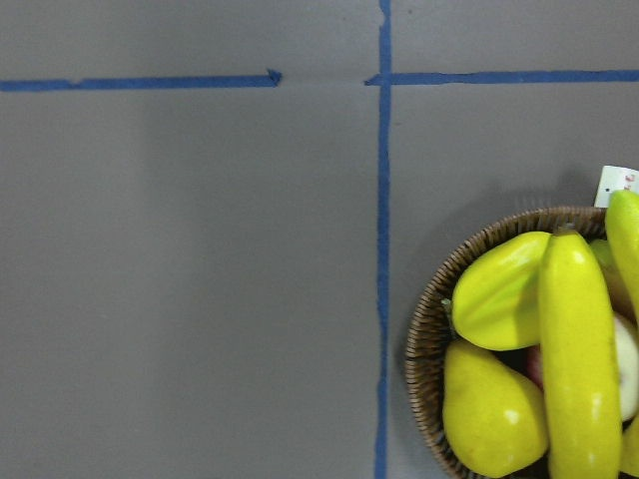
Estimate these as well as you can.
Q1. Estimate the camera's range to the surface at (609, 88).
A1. 38.2 centimetres

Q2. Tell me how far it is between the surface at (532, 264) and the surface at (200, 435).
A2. 29.4 centimetres

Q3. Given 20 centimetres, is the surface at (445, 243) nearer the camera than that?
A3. no

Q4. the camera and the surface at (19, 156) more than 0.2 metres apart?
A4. yes

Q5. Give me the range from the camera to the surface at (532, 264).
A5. 31.9 centimetres

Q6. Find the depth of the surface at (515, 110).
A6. 38.4 centimetres

